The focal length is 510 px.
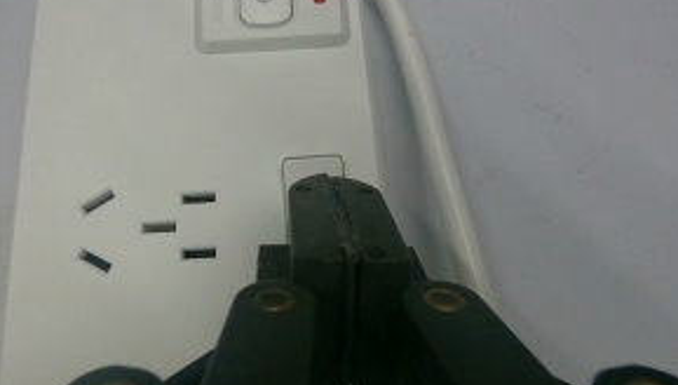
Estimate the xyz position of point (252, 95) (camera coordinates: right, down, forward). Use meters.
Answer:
(-0.021, -0.023, 0.121)

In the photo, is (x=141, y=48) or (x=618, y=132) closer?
(x=141, y=48)

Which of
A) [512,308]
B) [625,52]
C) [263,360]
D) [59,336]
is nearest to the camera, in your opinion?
[263,360]

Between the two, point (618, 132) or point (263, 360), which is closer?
point (263, 360)

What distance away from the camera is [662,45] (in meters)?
0.161

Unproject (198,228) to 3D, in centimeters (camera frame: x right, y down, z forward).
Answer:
(-3.2, 0.8, 11.2)

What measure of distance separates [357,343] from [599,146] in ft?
0.354

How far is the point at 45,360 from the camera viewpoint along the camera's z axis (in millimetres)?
103

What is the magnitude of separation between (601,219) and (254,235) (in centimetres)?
9.5

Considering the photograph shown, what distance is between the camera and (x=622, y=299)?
5.49 inches

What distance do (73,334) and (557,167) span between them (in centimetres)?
13.1

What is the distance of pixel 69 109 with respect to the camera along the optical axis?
0.388ft

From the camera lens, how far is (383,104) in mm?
150

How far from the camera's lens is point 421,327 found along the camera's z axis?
67mm

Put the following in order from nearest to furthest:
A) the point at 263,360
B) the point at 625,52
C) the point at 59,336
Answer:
the point at 263,360, the point at 59,336, the point at 625,52

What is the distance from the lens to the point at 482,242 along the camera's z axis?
141mm

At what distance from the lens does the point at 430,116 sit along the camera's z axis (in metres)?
0.139

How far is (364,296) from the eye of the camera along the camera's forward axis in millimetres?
74

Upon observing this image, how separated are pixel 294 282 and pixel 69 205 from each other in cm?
6.8

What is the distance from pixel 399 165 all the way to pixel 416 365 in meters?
0.083

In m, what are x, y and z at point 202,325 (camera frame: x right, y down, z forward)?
(-0.029, 0.028, 0.107)

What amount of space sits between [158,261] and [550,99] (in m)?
0.118

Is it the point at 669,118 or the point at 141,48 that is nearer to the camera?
the point at 141,48
